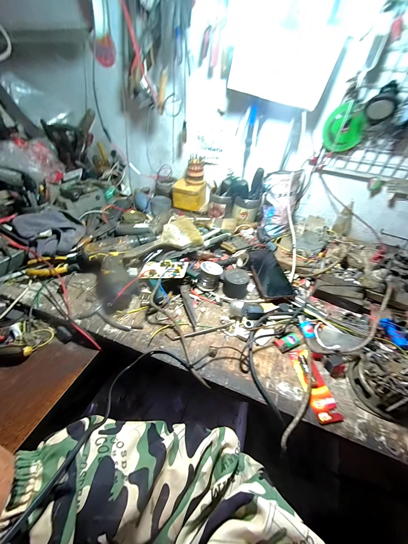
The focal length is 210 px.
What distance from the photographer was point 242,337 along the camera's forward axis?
42.6 cm

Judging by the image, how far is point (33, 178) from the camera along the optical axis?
22.79 inches

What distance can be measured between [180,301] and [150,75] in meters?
0.61

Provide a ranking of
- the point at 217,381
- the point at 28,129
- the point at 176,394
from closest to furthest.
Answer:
the point at 217,381 → the point at 28,129 → the point at 176,394

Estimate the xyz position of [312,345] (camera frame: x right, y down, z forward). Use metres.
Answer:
(0.214, 0.144, 0.421)

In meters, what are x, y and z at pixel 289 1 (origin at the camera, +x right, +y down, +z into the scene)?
(0.172, -0.542, 0.427)

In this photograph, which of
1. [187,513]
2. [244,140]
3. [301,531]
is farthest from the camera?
[244,140]

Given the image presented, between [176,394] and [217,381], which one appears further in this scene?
[176,394]

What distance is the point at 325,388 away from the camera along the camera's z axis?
0.37m

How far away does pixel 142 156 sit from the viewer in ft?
2.57

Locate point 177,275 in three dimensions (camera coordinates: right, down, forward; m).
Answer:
(-0.060, 0.009, 0.475)

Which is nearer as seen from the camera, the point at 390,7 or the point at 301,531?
the point at 301,531

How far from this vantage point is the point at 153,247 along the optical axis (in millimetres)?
539

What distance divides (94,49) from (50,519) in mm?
924

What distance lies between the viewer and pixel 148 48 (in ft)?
1.78

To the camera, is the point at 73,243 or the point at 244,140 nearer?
the point at 73,243

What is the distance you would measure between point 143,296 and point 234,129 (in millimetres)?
527

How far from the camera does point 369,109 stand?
45.4 cm

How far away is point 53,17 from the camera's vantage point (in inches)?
20.26

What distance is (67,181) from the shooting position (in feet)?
2.36

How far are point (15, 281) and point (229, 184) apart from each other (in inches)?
23.98

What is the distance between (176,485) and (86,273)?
46.2 cm

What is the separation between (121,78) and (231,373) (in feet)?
2.85
